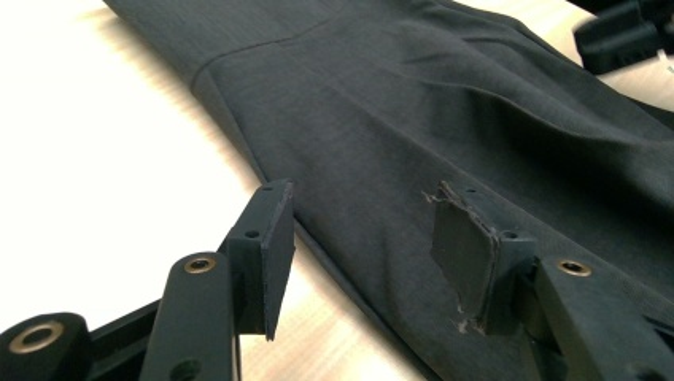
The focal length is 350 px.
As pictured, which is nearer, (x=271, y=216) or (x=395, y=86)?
(x=271, y=216)

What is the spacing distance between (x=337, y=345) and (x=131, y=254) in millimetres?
101

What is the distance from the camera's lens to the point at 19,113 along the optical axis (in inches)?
7.38

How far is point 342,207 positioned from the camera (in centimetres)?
18.6

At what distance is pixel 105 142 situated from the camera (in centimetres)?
18.7

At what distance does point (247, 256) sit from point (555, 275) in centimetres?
6.2

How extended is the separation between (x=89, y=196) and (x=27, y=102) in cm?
7.9

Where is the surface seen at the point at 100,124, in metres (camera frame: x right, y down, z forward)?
(-0.133, -0.037, 0.193)

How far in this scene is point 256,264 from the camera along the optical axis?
75 millimetres

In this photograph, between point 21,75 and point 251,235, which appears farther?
point 21,75

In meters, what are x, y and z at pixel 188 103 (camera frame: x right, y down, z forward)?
(-0.093, -0.054, 0.214)

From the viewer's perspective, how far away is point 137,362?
0.061 m

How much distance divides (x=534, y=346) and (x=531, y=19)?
405 millimetres

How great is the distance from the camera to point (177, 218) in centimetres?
16.9

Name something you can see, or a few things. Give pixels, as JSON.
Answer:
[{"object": "cloth", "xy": [444, 119]}]

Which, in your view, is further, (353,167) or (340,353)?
(353,167)

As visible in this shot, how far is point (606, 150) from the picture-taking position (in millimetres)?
203

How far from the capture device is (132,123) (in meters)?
0.197
